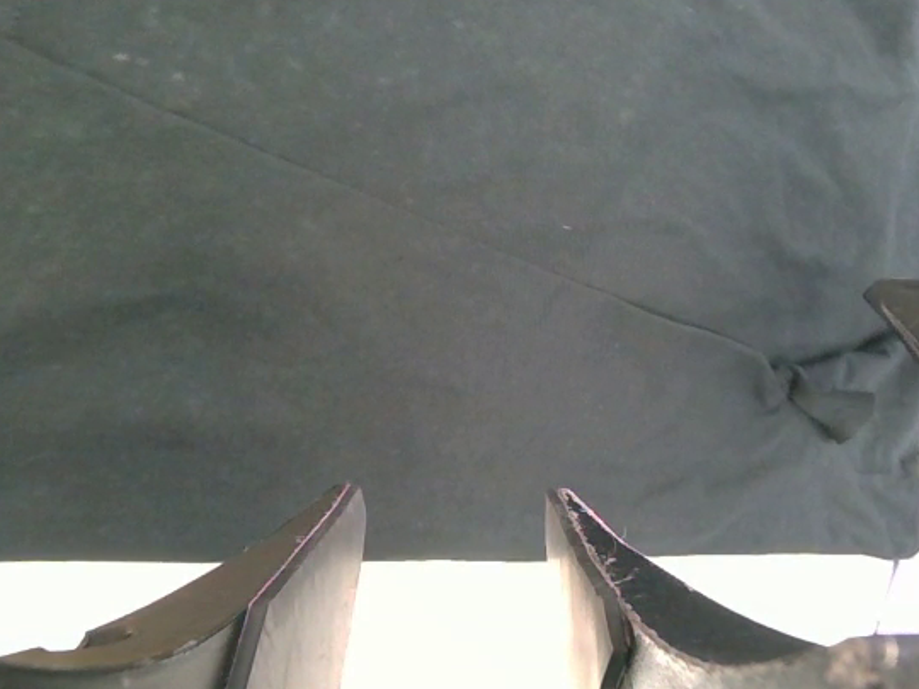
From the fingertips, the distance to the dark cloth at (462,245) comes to 13 cm.
